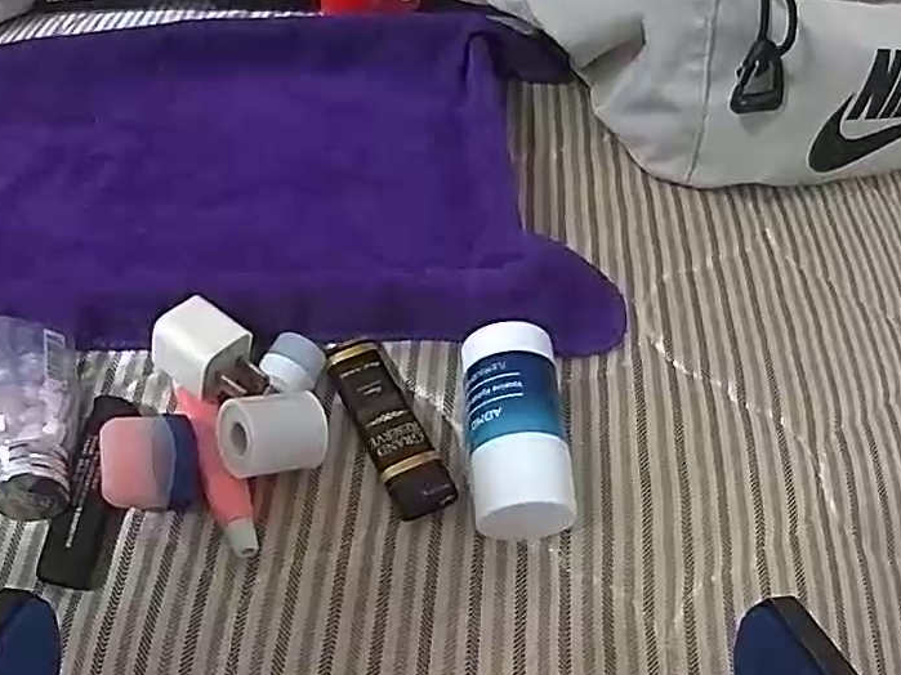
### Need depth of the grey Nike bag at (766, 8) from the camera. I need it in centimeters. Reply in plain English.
The estimated depth of the grey Nike bag at (766, 8) from the camera is 30.9 centimetres.

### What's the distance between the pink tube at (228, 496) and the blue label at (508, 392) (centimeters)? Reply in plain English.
Straight-line distance, the pink tube at (228, 496) to the blue label at (508, 392): 10.7 centimetres.

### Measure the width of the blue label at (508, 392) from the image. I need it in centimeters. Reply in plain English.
The breadth of the blue label at (508, 392) is about 3.3 centimetres.

